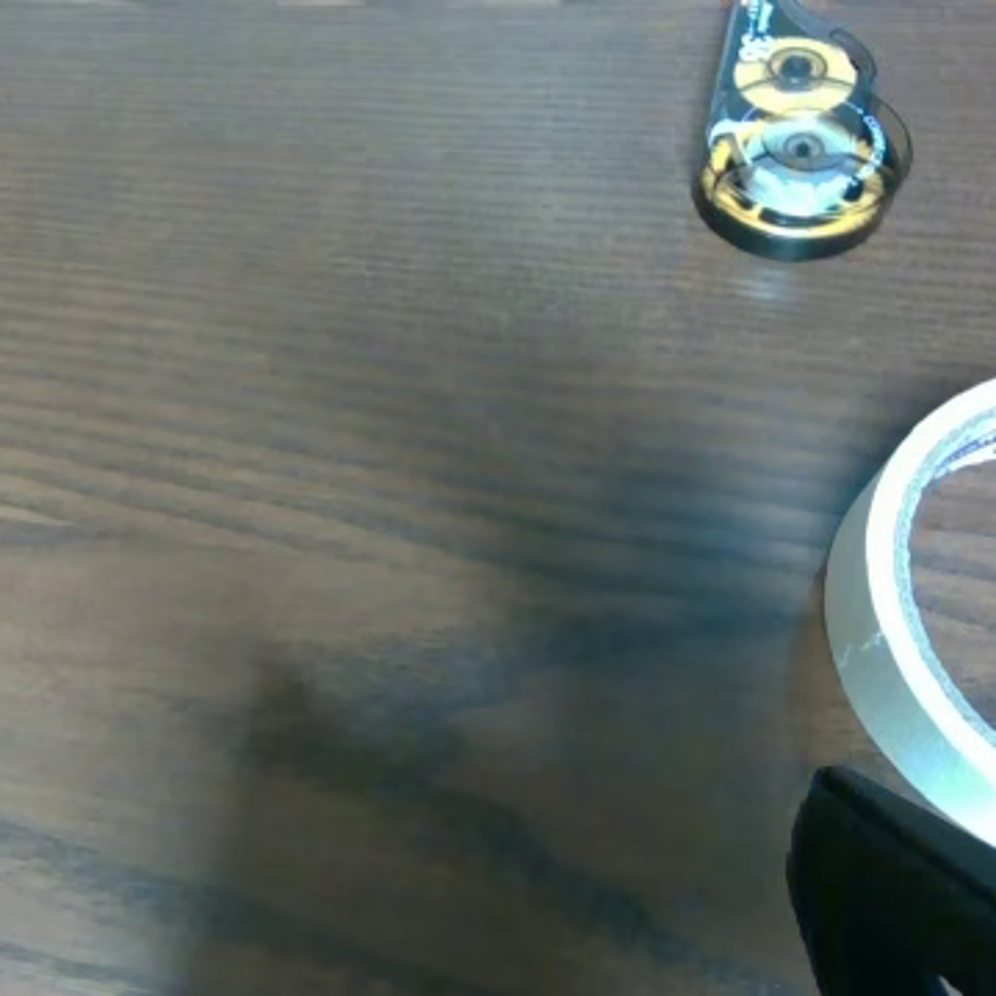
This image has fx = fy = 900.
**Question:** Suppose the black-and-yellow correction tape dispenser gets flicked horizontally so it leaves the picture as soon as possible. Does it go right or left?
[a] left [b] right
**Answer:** [b]

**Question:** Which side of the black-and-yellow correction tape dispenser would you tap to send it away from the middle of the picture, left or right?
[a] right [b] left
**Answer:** [b]

